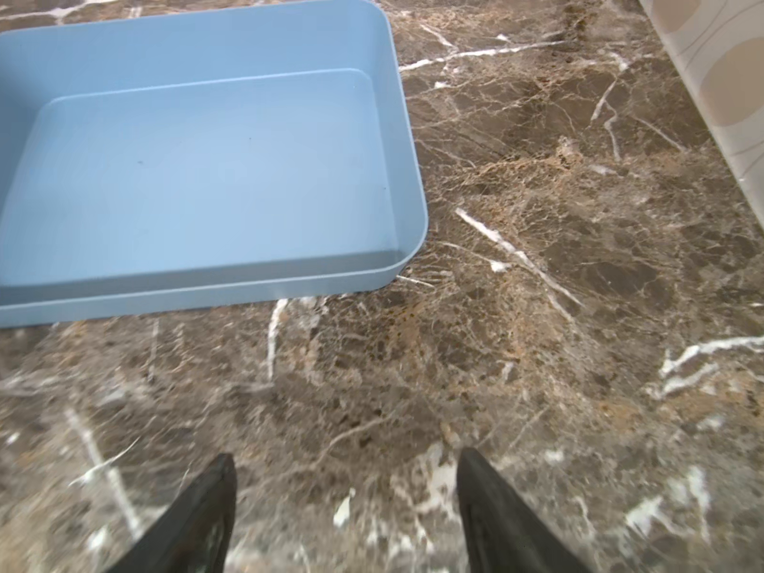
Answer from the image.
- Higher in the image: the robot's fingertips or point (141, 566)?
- the robot's fingertips
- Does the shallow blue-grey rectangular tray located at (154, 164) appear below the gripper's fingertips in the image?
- no
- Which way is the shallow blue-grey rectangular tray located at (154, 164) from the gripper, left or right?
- left
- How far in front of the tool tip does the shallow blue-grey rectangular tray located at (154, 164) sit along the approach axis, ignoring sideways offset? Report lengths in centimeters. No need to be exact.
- 16 cm
